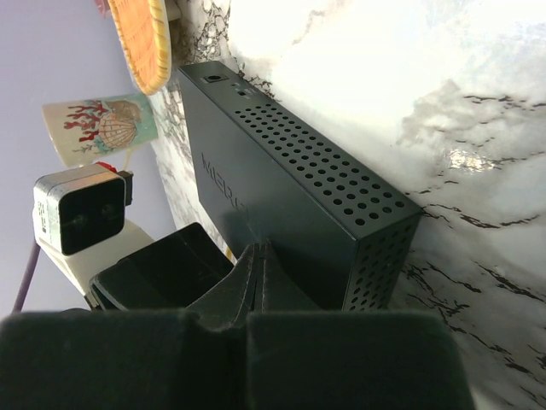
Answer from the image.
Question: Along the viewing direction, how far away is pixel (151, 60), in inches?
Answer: 11.8 in

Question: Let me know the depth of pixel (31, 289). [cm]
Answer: 67.5 cm

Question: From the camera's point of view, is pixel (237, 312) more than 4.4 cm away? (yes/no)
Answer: yes

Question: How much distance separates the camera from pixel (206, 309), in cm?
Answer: 7.7 cm

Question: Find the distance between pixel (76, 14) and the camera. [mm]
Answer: 550 mm

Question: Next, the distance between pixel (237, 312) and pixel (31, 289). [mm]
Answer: 786 mm

